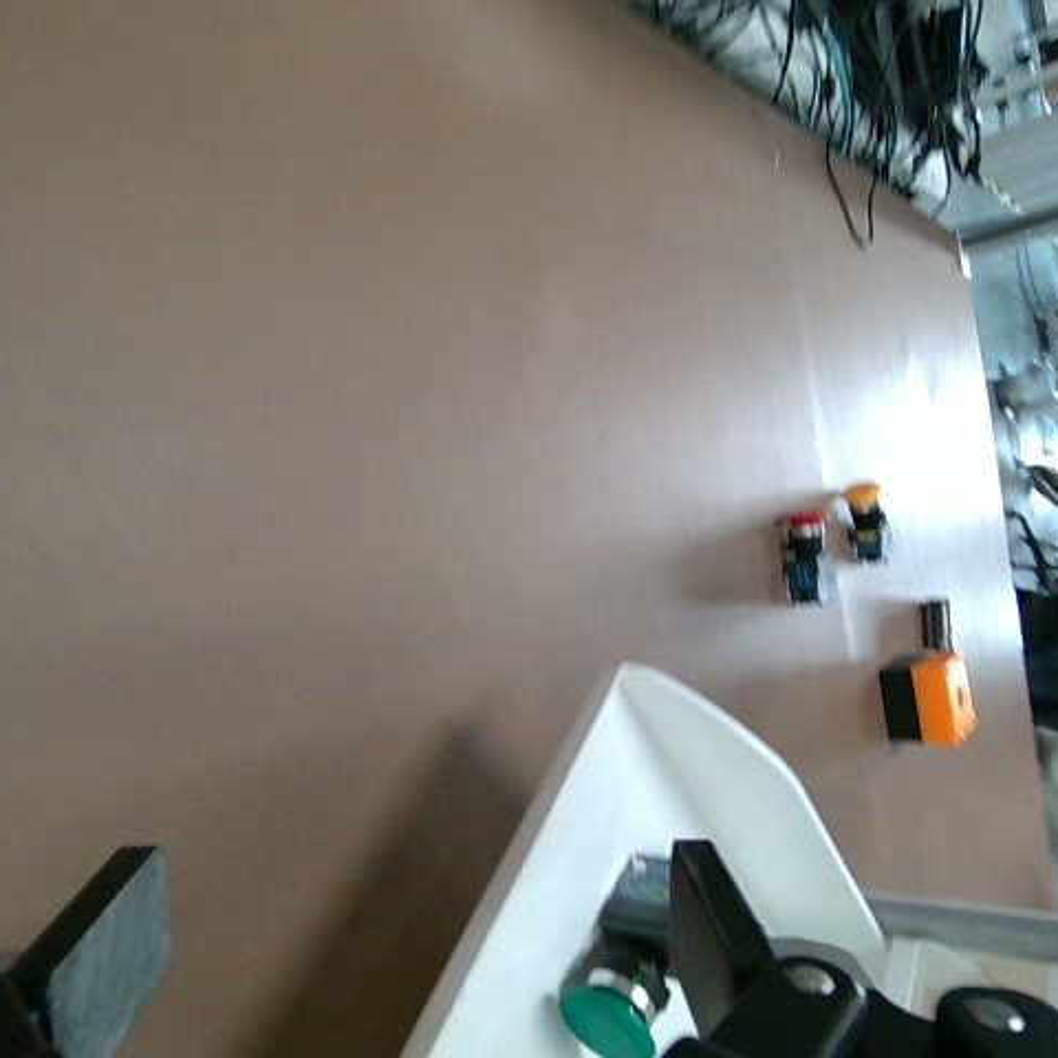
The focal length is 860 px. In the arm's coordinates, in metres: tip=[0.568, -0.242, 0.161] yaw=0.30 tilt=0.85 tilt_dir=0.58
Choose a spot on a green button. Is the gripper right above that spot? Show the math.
Green button: pixel (598, 1015)
Going straight down, the gripper lands at: (61, 777)
Error right in the image ≈ 0.150 m
Error up in the image ≈ -0.093 m
Image right, in the arm's axes = (cos(yaw), sin(yaw)) = (cos(0.30), sin(0.30)) = (0.955, 0.296)
Image up, in the arm's axes = (-sin(yaw), cos(yaw)) = (-0.296, 0.955)
Move = error right · image right + error up · image up = 0.150 · (0.955, 0.296) + (-0.093) · (-0.296, 0.955) = (0.171, -0.044) m
Target = tip + move = (0.568, -0.242) + (0.171, -0.044) = (0.739, -0.286) m
Distance to move = √(0.171² + (-0.044)²) = 0.177 m
Lined up (within 0.02 m)? 0.177 ≥ 0.02, so no
